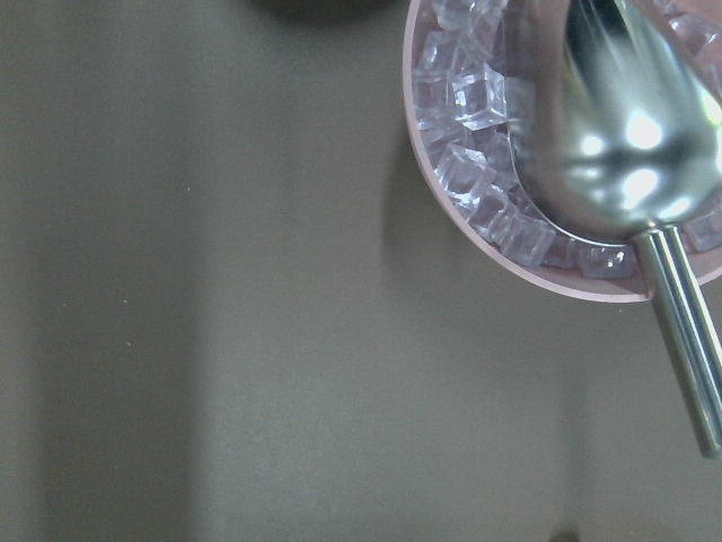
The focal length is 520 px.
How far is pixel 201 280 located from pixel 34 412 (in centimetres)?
12.3

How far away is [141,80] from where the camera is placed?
298 mm

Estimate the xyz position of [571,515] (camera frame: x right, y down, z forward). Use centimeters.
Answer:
(13.7, 16.2, 34.2)

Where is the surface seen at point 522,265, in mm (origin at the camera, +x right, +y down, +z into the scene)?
(76, -2, 247)

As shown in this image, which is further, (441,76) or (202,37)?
(202,37)

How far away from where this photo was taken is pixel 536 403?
0.335 m

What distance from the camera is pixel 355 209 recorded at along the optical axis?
315 millimetres

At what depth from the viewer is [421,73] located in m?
0.252

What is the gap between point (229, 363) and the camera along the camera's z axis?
1.027 feet

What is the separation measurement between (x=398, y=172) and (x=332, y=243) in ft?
0.194

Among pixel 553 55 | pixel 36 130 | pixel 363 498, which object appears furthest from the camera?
pixel 363 498

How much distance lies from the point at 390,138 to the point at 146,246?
15.8cm

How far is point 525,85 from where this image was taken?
249mm

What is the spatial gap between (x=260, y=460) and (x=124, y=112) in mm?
220

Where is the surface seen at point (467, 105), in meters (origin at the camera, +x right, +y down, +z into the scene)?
(0.052, -0.080, 0.256)

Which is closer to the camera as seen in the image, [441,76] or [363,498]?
[441,76]

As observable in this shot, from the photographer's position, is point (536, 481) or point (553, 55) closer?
point (553, 55)

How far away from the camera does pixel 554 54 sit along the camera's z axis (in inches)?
9.43

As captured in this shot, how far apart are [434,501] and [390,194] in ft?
0.643

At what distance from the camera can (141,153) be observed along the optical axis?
0.300m

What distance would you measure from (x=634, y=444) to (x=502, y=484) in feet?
0.304

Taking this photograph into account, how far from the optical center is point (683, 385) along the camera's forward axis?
21.4 cm

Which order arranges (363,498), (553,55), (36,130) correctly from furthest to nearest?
(363,498) > (36,130) > (553,55)
